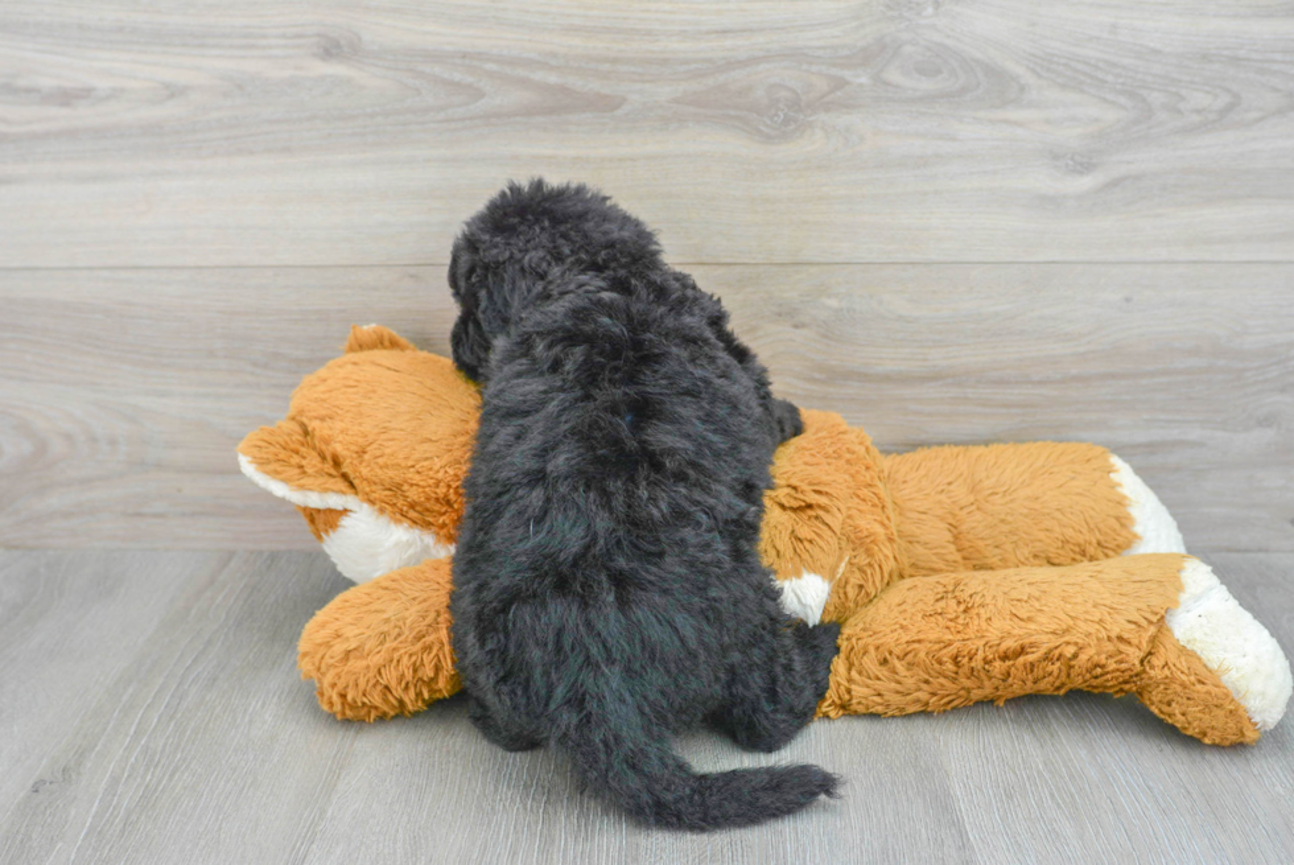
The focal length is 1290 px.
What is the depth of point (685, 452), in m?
0.622
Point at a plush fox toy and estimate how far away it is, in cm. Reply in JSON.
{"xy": [825, 540], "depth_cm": 68.6}
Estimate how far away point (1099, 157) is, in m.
0.772
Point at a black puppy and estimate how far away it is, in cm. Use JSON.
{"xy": [623, 514], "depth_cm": 61.0}
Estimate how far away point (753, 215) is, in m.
0.786
